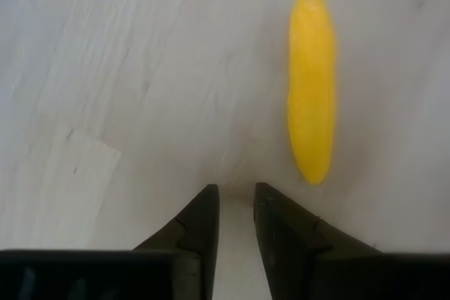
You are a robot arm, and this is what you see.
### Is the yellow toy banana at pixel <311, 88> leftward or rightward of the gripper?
right

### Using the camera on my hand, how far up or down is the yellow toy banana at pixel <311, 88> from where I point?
up by 0.043 m

